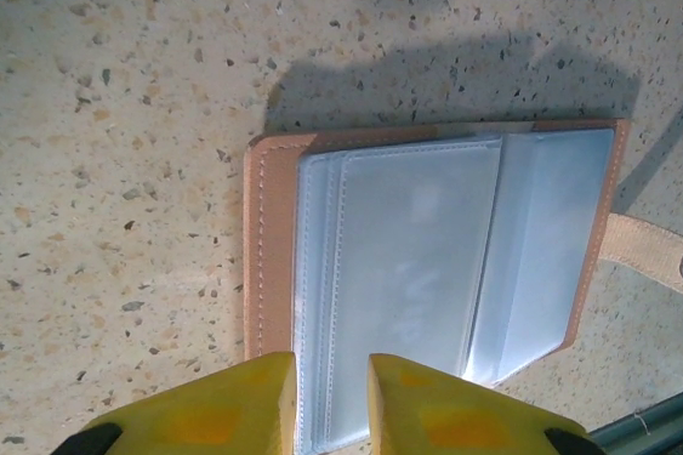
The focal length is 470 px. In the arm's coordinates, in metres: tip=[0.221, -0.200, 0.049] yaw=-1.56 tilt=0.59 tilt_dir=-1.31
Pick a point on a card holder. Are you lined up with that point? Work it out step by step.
Card holder: pixel (422, 266)
Going straight down, the gripper lands at: (261, 303)
Error right in the image ≈ 0.049 m
Error up in the image ≈ -0.001 m
Image right, in the arm's axes = (cos(yaw), sin(yaw)) = (cos(-1.56), sin(-1.56)) = (0.011, -1.000)
Image up, in the arm's axes = (-sin(yaw), cos(yaw)) = (1.000, 0.011)
Move = error right × image right + error up × image up = 0.049 × (0.011, -1.000) + (-0.001) × (1.000, 0.011) = (0.000, -0.049) m
Target = tip + move = (0.221, -0.200) + (0.000, -0.049) = (0.221, -0.249) m
Length of the move = √(0.000² + (-0.049)²) = 0.049 m
Lined up (within 0.02 m)? 0.049 ≥ 0.02, so no
